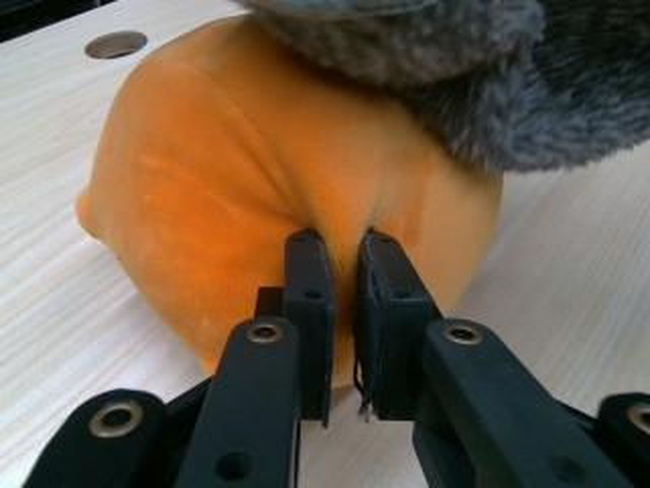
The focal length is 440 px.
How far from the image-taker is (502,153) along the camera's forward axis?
0.12m

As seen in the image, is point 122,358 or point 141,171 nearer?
point 141,171

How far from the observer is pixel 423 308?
0.08 meters

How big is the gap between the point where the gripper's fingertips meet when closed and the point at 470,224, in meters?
0.05

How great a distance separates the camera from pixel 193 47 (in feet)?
0.34

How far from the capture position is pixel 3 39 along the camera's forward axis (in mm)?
1009

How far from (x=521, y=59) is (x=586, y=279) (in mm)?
118

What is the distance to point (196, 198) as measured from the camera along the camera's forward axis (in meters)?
0.12

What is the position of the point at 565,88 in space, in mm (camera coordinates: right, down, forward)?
(65, -42, 122)

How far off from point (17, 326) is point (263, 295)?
14.4 cm

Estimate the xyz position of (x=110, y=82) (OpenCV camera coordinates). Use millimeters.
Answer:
(-153, -116, 306)

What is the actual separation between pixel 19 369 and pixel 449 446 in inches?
6.50

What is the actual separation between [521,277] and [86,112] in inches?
10.81

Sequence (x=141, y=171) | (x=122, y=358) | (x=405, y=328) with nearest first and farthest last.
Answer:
1. (x=405, y=328)
2. (x=141, y=171)
3. (x=122, y=358)

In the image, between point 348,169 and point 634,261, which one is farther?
point 634,261

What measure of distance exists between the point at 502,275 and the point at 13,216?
23.9 cm

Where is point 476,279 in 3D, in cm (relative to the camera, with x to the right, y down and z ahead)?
(6.4, 1.5, 19.2)

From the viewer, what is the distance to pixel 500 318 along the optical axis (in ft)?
0.59

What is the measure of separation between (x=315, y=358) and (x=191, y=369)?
0.327 feet

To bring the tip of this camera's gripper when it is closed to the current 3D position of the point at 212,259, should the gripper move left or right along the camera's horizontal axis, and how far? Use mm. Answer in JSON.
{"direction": "left", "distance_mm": 32}

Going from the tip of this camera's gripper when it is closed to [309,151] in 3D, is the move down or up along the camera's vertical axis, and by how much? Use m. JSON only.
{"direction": "up", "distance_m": 0.031}

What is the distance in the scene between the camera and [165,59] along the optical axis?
4.11 inches

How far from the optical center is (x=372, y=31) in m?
0.10

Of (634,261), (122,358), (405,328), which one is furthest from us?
(634,261)

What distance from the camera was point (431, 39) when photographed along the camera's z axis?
102 mm

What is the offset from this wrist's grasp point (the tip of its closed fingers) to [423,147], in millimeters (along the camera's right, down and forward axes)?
(25, -35, 15)

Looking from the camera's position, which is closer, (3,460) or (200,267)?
(200,267)
